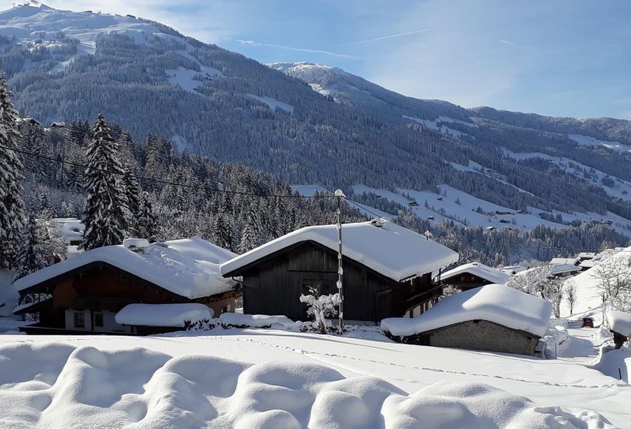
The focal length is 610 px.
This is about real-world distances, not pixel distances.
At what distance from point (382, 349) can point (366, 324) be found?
13.2 metres

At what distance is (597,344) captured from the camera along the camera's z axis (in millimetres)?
51090

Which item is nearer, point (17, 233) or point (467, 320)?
point (467, 320)

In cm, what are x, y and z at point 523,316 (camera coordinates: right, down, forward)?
(1007, 491, 2883)

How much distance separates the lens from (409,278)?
101 ft

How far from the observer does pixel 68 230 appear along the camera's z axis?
74.2 meters

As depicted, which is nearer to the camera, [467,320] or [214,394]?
[214,394]

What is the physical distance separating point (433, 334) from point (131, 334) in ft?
53.6

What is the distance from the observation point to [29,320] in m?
38.2

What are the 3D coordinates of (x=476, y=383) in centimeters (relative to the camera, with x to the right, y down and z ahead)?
(223, 232, 827)

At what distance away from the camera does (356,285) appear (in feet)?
101

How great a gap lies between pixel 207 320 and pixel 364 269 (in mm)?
8418

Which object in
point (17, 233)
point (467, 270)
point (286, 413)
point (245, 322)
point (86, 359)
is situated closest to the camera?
point (286, 413)

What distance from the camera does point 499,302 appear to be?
2935cm

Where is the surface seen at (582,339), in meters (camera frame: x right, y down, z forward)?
(25.48, 11.97, 56.66)

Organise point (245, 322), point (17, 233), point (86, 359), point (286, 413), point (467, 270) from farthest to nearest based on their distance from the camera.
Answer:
point (467, 270) > point (17, 233) > point (245, 322) > point (86, 359) > point (286, 413)

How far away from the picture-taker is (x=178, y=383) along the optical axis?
7.92 meters

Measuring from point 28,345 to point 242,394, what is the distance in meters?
3.77

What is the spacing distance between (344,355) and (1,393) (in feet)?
26.1

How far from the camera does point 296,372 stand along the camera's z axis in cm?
835

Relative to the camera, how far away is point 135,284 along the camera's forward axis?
33.5 meters

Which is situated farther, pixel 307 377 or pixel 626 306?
pixel 626 306

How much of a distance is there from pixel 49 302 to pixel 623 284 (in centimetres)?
2955
